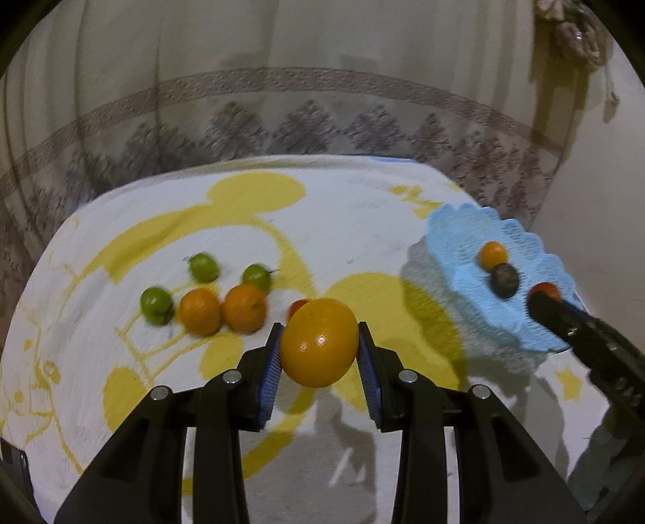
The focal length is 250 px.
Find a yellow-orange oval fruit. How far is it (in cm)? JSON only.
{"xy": [319, 342], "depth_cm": 9.7}
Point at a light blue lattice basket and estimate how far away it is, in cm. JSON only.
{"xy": [458, 233], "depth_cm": 27.6}
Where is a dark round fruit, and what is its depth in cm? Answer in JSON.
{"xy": [504, 277], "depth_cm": 22.2}
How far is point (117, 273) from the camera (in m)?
0.22
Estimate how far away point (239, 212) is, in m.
0.31
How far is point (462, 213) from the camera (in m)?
0.27
